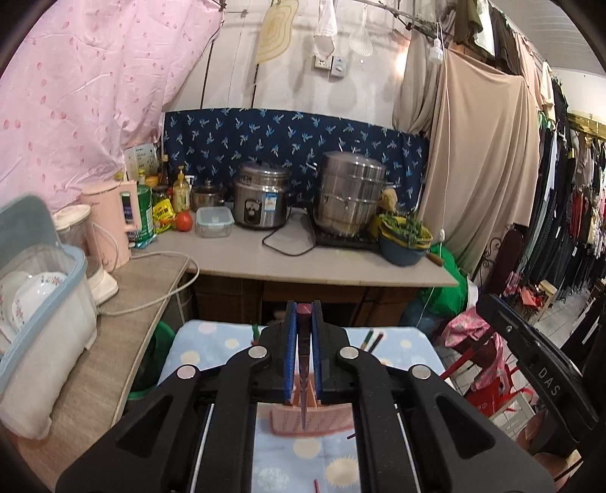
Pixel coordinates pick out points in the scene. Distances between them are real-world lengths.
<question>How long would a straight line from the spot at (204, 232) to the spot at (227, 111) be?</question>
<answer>Around 61.9 cm</answer>
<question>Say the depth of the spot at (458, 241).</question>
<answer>Around 126.4 cm</answer>
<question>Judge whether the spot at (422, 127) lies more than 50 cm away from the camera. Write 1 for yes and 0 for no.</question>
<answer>1</answer>
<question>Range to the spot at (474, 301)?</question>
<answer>Around 99.9 cm</answer>
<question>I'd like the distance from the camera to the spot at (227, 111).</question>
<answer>Around 96.2 cm</answer>
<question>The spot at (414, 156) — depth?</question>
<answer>Around 110.3 cm</answer>
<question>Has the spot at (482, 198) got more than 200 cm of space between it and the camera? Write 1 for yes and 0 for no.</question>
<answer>0</answer>
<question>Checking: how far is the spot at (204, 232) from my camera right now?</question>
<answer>Around 83.8 cm</answer>
